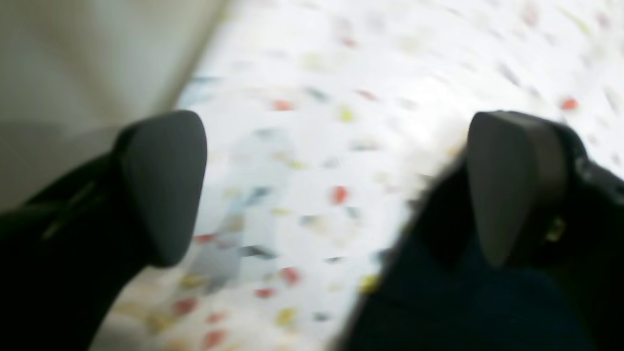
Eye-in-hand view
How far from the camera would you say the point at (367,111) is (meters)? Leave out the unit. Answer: 0.227
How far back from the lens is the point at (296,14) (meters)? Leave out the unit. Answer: 0.213
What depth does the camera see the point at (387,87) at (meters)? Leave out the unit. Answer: 0.226
